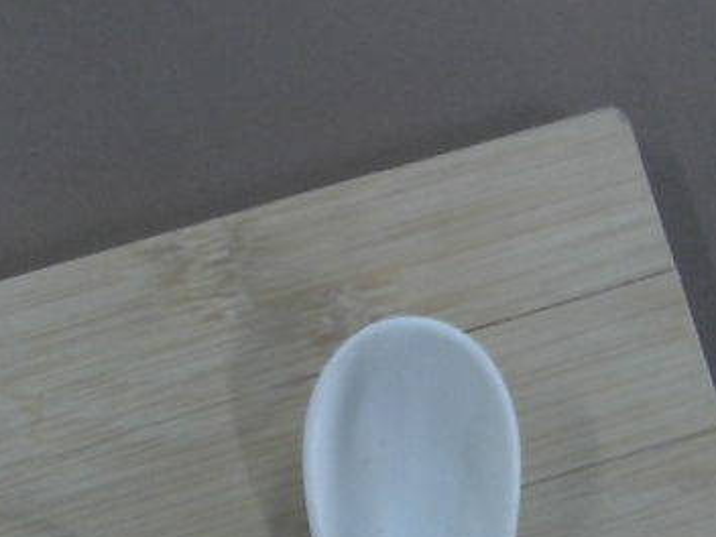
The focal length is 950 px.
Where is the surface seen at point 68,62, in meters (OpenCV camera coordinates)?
(-0.059, -0.042, 0.196)

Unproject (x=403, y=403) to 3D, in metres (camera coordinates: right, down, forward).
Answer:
(0.008, 0.023, 0.163)

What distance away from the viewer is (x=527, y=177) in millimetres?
182

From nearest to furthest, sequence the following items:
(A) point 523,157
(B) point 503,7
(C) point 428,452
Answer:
(C) point 428,452 → (A) point 523,157 → (B) point 503,7

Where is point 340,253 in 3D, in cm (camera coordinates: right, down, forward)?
(-0.3, -0.3, 17.7)

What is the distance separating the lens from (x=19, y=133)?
0.634 ft

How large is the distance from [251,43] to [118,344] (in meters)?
0.069

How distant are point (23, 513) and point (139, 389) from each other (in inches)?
1.19

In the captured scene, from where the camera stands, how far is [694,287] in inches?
7.72

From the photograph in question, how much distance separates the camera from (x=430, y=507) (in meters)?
0.160

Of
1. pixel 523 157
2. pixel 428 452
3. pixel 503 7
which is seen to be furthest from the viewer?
pixel 503 7

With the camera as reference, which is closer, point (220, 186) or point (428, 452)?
point (428, 452)

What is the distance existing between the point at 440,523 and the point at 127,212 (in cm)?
8.8

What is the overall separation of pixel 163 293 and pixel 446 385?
0.055 metres

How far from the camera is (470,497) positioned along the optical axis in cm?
16.1

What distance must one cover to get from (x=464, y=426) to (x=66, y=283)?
0.253ft

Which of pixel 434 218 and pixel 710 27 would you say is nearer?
pixel 434 218

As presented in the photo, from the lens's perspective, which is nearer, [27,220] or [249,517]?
[249,517]

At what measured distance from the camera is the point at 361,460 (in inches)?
6.28

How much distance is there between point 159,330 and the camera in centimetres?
17.3

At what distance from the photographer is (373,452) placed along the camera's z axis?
16.0cm

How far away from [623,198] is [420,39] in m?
0.054

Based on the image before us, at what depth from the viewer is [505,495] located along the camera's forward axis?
6.39 inches
